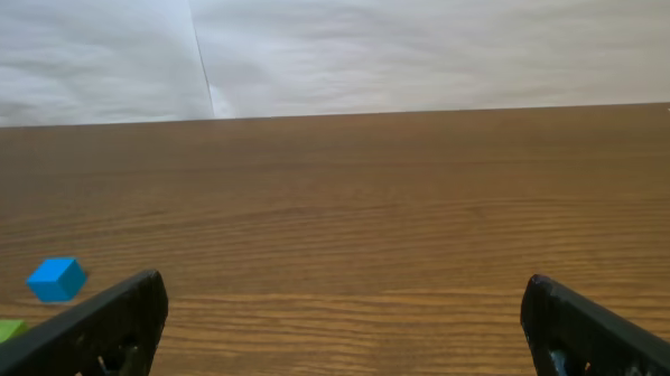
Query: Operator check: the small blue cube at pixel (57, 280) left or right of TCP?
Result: left
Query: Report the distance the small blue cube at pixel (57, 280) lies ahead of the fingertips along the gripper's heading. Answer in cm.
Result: 15.1
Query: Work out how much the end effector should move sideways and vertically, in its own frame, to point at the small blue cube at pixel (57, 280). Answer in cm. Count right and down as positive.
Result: -24.2, 14.7
